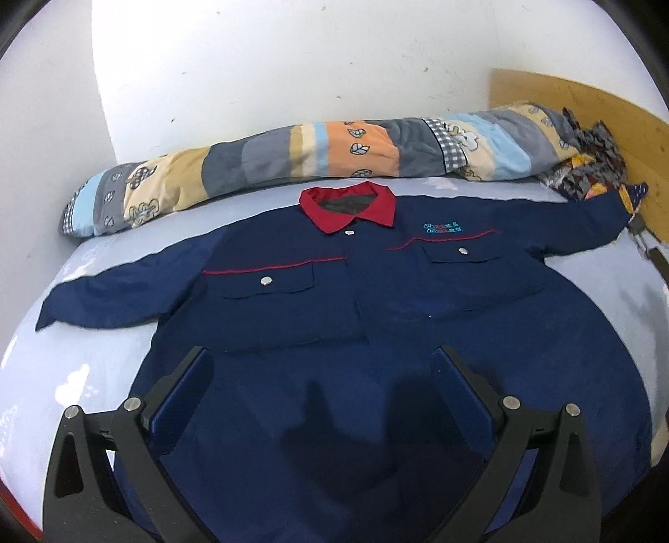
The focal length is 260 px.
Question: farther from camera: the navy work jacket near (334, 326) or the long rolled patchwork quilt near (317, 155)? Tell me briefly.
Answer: The more distant is the long rolled patchwork quilt.

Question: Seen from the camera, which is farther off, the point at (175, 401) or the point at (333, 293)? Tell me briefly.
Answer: The point at (333, 293) is further.

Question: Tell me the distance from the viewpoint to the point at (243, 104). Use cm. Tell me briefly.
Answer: Depth: 83.1 centimeters.

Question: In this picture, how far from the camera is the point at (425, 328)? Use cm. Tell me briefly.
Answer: I'd say 24.3 centimeters.

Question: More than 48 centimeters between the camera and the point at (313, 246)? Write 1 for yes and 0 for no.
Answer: 0

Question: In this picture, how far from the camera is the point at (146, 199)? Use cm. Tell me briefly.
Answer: Maybe 53.6 centimeters.

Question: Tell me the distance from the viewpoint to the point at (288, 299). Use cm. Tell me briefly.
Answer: 28.9 centimeters.

